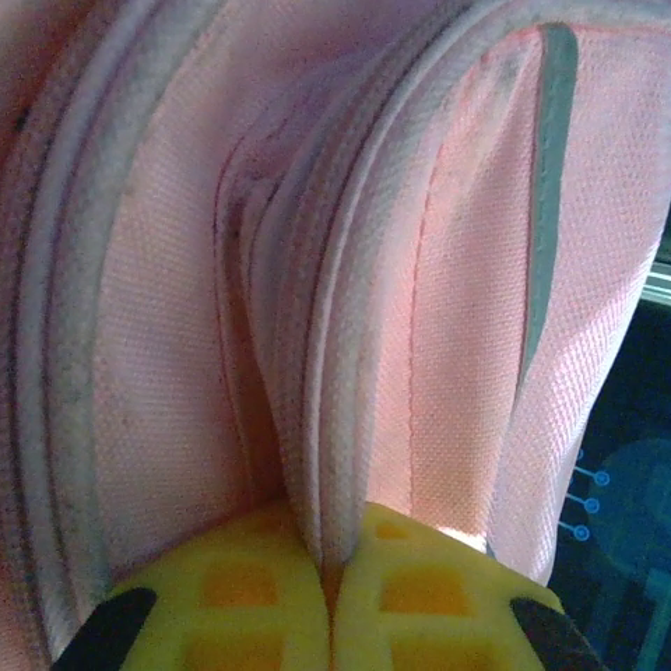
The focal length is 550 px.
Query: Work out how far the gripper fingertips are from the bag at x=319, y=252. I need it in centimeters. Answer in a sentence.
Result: The distance from the fingertips to the bag at x=319, y=252 is 5.2 centimeters.
